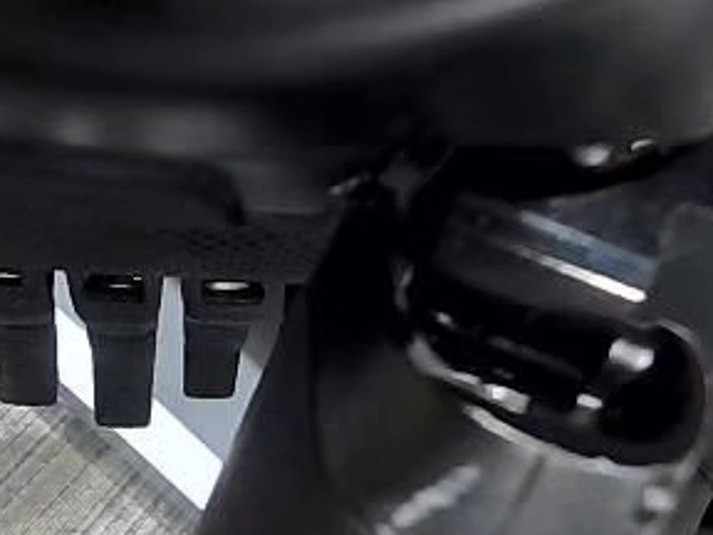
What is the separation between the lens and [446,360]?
0.066 m

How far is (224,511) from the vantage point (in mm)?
79

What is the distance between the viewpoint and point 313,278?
73 mm

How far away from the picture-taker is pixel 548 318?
6.9 centimetres

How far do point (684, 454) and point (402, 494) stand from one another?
0.023 m

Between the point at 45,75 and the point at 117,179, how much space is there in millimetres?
11

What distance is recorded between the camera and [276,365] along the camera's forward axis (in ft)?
0.249

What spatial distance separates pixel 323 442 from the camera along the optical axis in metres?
0.067

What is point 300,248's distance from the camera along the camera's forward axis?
84 mm

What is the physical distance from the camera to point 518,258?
6.8 centimetres

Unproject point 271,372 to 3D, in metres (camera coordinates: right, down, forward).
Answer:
(-0.009, 0.011, 0.077)

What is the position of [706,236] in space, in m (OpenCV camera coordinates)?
(0.029, -0.002, 0.071)

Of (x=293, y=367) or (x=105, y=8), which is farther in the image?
(x=293, y=367)

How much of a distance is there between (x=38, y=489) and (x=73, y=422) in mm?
65

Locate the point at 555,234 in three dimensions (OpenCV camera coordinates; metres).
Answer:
(0.016, -0.002, 0.067)

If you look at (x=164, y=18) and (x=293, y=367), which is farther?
(x=293, y=367)

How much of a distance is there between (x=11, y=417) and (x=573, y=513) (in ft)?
2.036

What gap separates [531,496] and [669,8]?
35 millimetres

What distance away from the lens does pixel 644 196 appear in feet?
0.223
